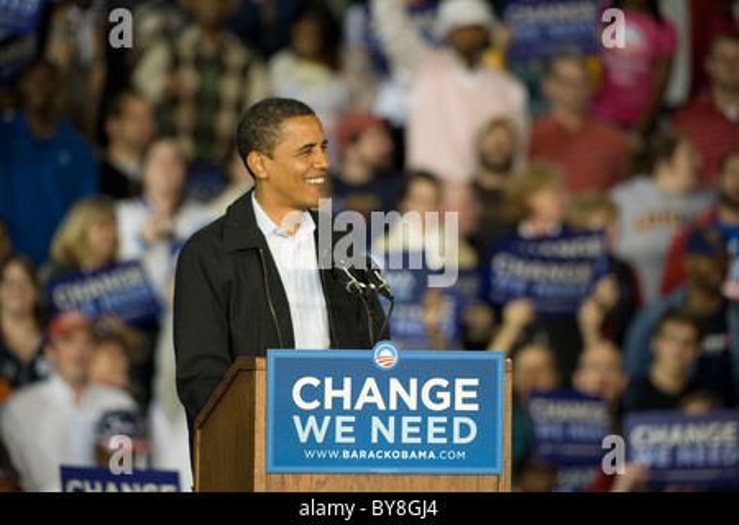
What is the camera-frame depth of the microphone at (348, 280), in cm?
719.3
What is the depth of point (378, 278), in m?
7.20
